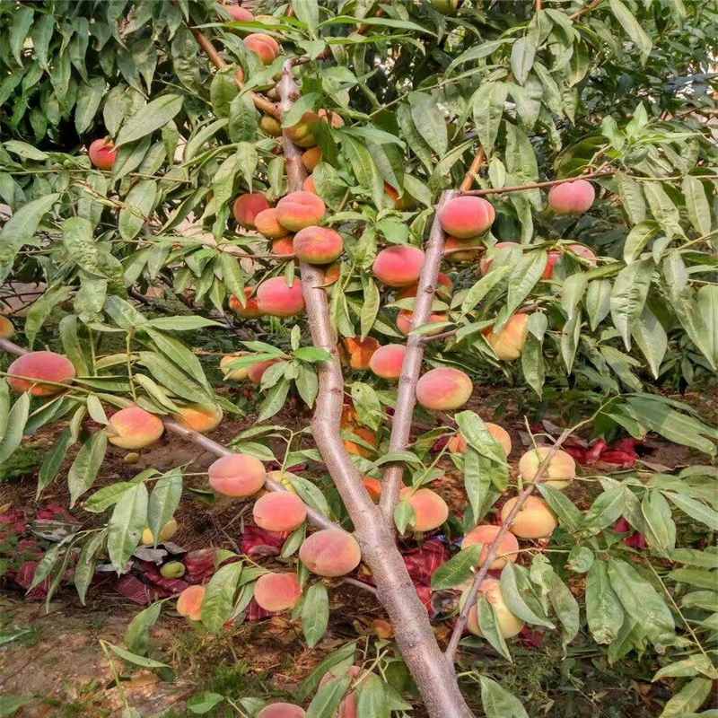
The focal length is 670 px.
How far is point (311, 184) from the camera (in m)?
1.24
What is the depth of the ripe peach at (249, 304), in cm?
131.2
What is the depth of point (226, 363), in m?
1.22
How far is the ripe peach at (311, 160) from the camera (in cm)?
129.5
